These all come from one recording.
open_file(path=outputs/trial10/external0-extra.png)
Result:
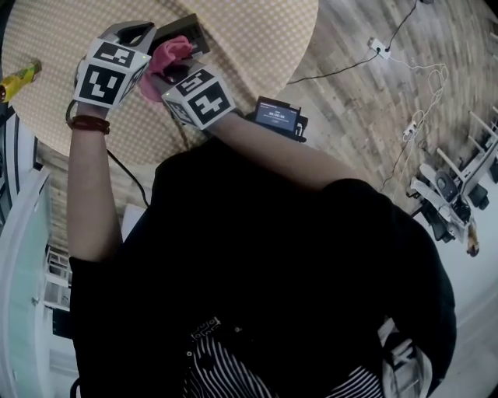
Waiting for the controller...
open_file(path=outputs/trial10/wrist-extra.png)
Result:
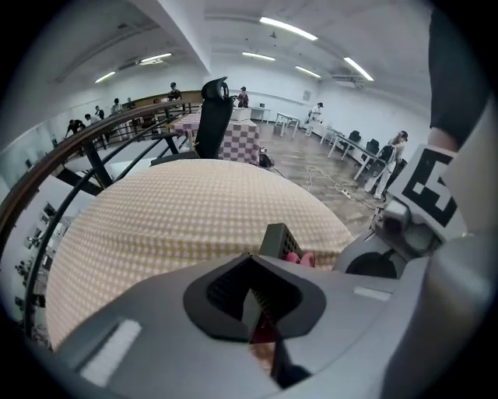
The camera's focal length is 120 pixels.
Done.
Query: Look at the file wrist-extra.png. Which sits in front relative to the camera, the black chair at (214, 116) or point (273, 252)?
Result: point (273, 252)
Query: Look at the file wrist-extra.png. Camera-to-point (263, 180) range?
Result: approx. 49cm
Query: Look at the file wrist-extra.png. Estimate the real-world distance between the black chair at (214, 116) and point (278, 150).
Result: approx. 282cm
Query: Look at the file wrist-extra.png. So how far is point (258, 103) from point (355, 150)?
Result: approx. 568cm
